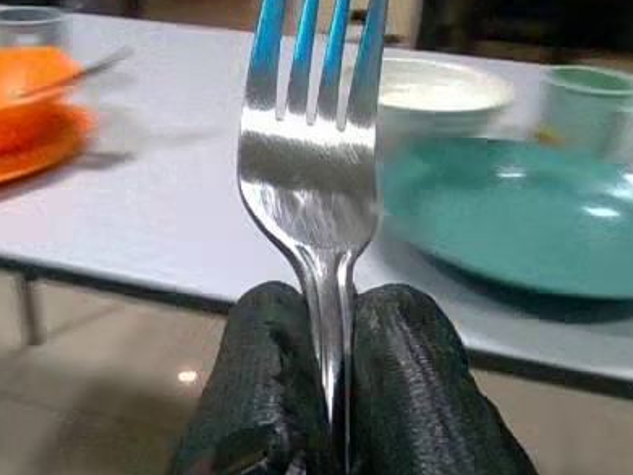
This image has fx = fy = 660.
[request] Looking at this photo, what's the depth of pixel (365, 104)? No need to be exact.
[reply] 5 in
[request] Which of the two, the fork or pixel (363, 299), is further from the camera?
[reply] the fork
